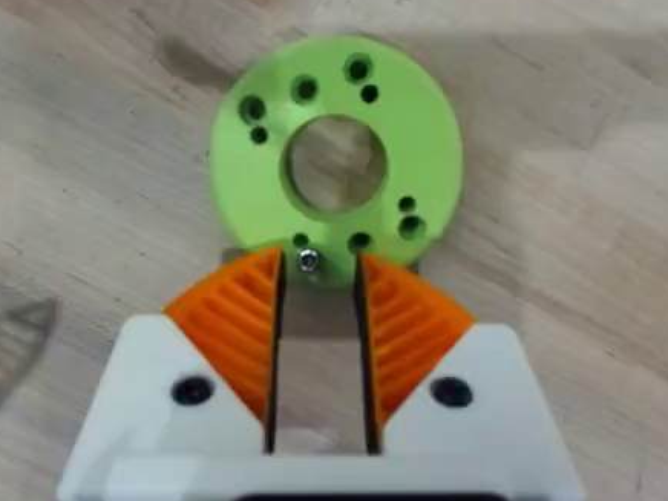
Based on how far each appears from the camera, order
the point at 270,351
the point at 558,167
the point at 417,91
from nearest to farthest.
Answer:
1. the point at 270,351
2. the point at 417,91
3. the point at 558,167

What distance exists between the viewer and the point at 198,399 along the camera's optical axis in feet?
0.451

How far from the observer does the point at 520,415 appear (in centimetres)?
13.3

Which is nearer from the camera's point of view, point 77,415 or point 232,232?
point 232,232

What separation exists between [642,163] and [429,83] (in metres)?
0.089

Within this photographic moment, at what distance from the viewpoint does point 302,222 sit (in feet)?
0.673

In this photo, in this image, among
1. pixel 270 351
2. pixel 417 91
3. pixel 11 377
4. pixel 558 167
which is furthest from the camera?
pixel 11 377

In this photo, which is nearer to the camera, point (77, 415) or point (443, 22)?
point (443, 22)

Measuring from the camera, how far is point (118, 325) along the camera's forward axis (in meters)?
0.231

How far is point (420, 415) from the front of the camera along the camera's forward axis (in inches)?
5.16

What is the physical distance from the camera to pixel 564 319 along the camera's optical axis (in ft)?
0.752

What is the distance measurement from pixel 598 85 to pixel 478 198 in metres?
0.058

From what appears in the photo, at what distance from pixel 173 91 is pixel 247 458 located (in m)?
0.143

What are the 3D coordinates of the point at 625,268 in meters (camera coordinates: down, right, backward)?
(0.007, 0.114, -0.224)

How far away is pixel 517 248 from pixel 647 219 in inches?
1.96

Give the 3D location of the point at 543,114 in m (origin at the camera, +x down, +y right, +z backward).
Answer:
(-0.050, 0.077, -0.209)

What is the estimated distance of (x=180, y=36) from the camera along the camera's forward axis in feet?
0.662

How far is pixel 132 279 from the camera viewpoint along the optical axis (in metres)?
0.226

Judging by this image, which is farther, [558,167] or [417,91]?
[558,167]

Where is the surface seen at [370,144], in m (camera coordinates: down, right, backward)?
(-0.040, 0.013, -0.210)

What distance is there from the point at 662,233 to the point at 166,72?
198 millimetres

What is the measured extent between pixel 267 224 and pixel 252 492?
111 millimetres

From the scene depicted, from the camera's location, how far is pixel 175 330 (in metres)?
0.156
